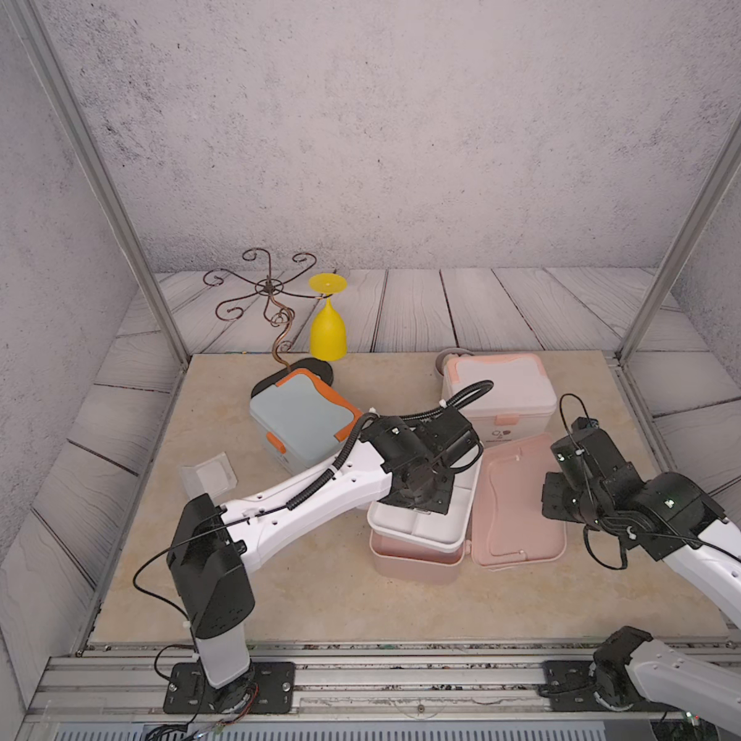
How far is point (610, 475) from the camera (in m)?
0.53
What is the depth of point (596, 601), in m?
0.84
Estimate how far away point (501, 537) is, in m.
0.78
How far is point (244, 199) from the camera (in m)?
0.95
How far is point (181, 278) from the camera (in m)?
1.09
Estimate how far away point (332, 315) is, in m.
0.96
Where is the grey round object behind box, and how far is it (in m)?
(441, 354), 1.146 m
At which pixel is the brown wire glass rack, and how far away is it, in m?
(270, 288), 0.924 m
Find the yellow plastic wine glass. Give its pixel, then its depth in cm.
(329, 339), 98.3 cm
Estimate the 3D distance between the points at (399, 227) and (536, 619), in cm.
80.9
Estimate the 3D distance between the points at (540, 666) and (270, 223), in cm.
98.4
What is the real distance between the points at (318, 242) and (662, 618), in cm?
98.4
